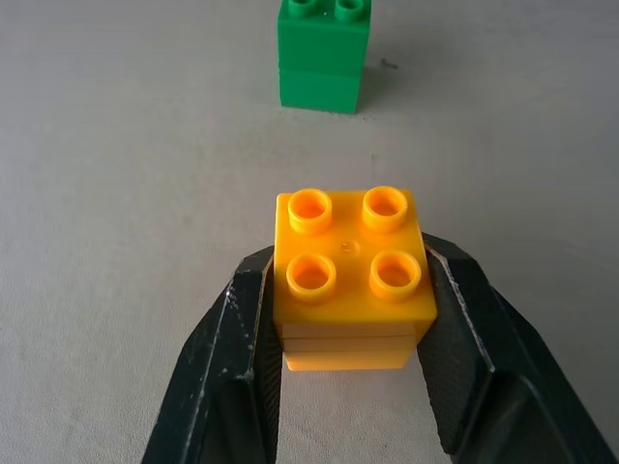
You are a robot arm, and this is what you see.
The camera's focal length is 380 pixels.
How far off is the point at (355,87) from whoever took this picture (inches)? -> 5.5 in.
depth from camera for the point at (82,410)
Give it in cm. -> 9.6 cm.
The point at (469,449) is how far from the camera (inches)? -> 2.7 in.
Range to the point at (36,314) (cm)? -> 10.7 cm.
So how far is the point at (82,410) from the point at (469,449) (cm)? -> 9.1 cm.
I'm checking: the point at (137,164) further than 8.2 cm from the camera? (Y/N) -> Y.
